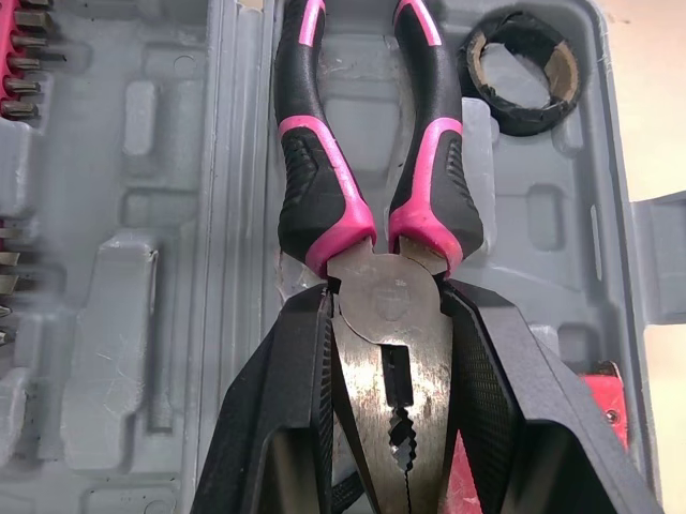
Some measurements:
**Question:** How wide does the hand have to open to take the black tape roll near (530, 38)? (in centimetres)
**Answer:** 4.4 cm

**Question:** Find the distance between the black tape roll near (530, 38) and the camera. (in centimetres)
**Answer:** 15.3 cm

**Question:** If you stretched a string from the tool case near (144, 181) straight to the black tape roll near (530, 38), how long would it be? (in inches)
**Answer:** 5.7 in

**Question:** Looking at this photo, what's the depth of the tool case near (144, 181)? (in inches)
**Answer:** 5.4 in

